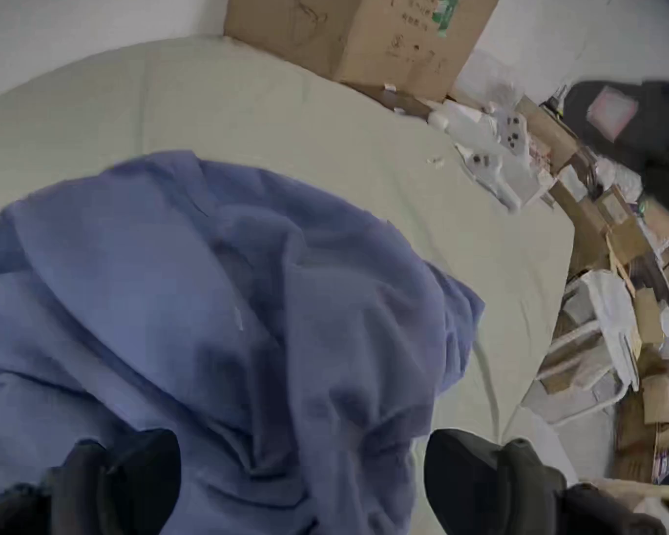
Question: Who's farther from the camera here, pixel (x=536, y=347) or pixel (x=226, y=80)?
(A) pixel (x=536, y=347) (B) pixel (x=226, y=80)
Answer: (B)

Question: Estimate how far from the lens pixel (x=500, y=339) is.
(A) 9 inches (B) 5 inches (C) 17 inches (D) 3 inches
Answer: (A)

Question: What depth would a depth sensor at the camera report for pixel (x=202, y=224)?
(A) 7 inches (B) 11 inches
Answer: (A)

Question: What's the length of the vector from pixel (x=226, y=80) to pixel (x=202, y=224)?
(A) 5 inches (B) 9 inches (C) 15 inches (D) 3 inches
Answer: (C)

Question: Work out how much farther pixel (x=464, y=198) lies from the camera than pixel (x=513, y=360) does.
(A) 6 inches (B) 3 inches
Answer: (A)

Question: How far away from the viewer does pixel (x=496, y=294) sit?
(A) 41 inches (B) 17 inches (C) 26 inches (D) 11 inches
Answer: (D)

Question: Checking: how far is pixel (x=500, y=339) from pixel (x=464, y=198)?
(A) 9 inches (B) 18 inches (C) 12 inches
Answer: (A)

